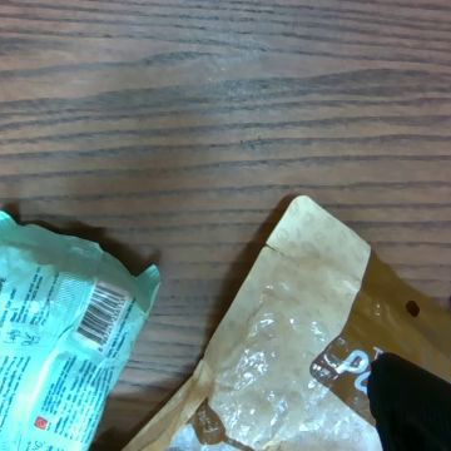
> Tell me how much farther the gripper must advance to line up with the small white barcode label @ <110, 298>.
6.8 centimeters.
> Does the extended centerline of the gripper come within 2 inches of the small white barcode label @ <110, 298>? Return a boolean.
True
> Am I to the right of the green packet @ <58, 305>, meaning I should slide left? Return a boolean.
True
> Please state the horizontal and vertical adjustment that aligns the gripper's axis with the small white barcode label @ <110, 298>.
Left: 2.7 centimeters, down: 2.7 centimeters.
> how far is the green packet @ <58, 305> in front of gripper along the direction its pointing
6.6 centimeters.
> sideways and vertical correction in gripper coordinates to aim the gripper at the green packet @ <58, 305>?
Left: 4.8 centimeters, down: 2.8 centimeters.
